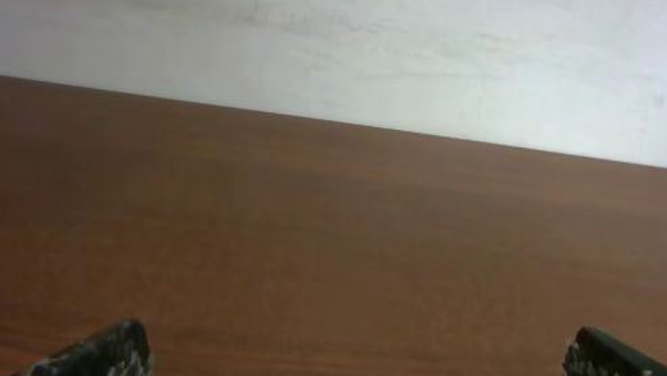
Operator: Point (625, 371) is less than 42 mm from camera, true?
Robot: no
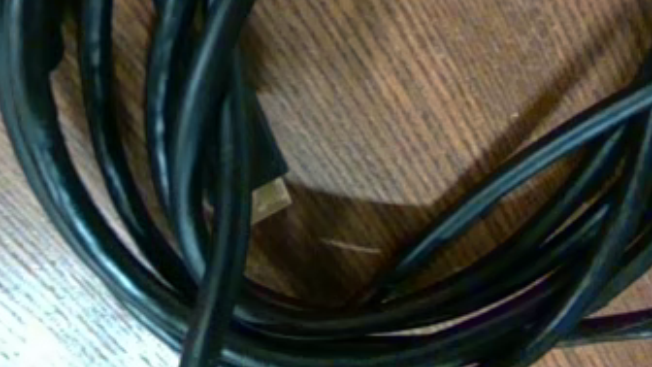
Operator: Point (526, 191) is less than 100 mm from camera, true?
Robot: no
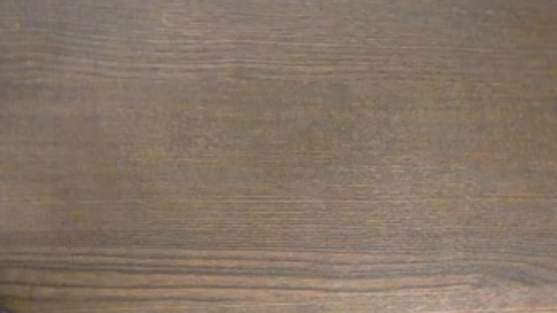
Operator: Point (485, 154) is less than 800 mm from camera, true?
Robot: yes
